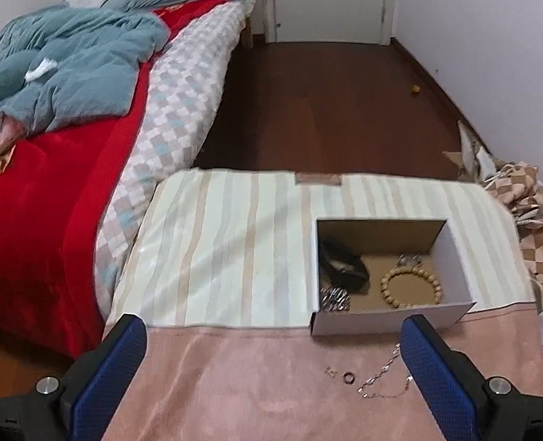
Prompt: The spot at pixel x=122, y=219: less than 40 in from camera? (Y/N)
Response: Y.

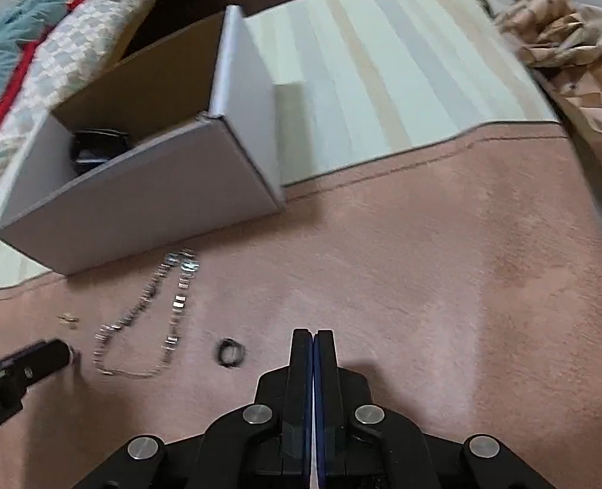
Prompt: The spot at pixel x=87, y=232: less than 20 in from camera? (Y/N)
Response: Y.

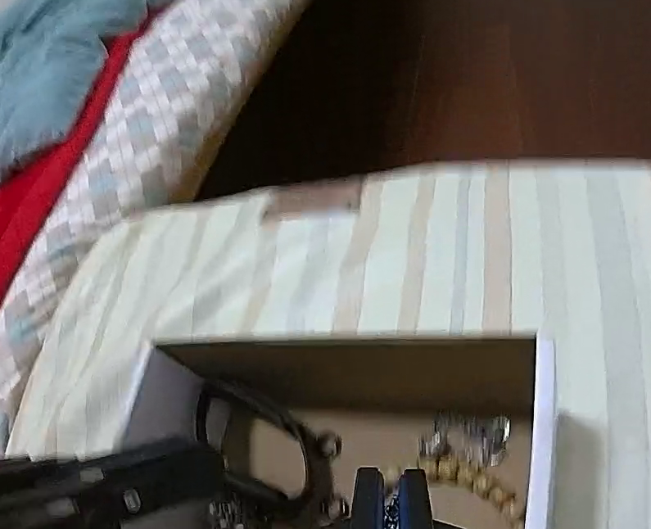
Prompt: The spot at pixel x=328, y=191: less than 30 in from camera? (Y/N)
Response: Y.

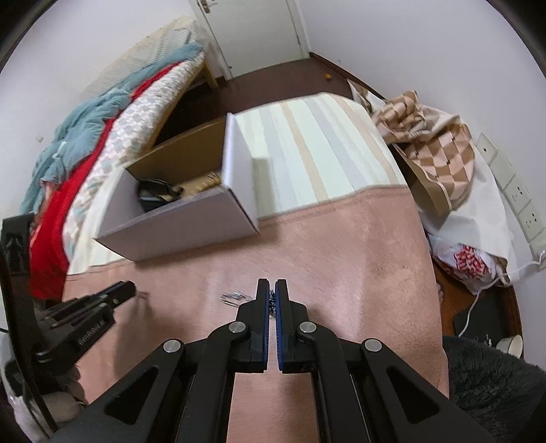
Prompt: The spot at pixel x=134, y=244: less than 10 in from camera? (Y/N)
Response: Y.

